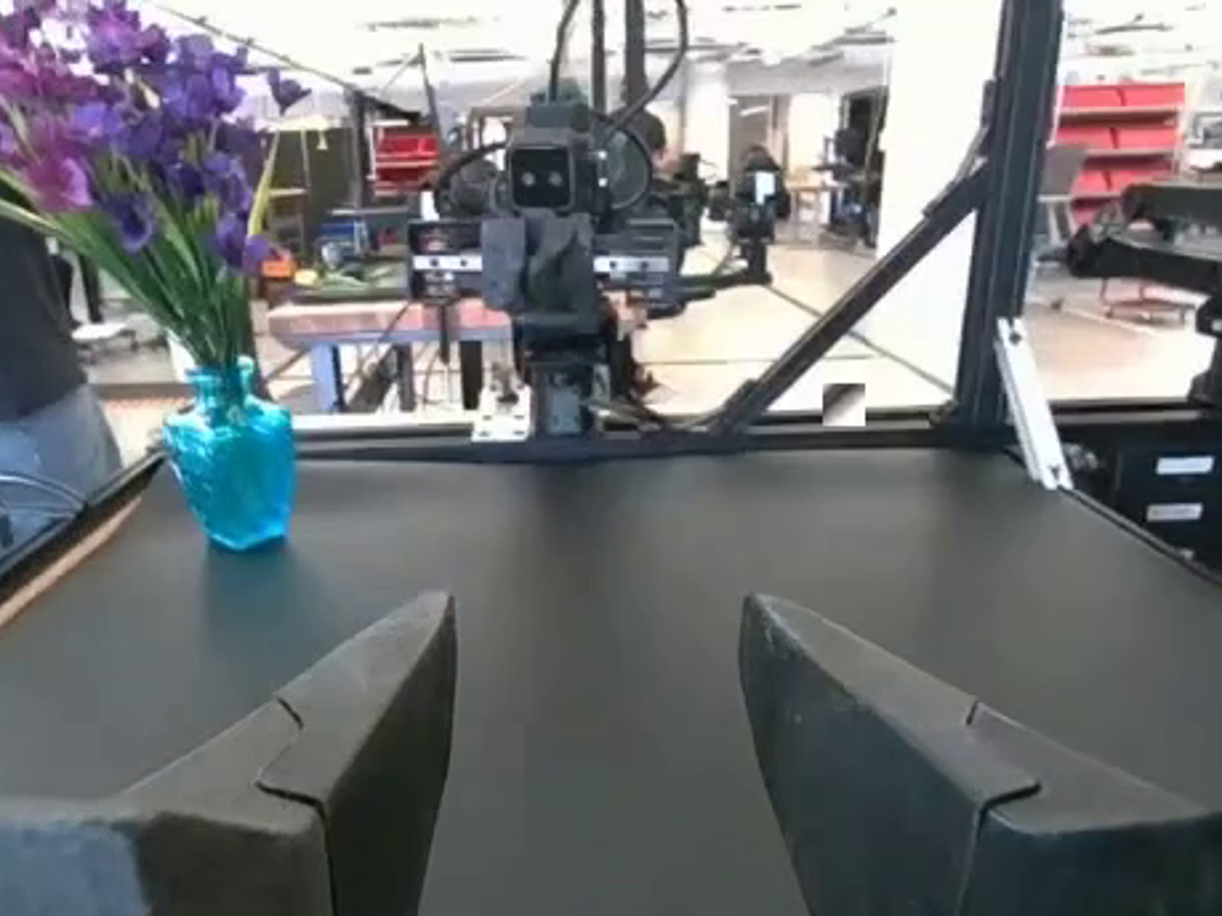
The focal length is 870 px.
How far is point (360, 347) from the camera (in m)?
2.13
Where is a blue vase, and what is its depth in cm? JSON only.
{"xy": [232, 430], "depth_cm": 59.2}
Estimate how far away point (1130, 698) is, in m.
0.41
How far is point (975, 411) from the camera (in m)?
0.78
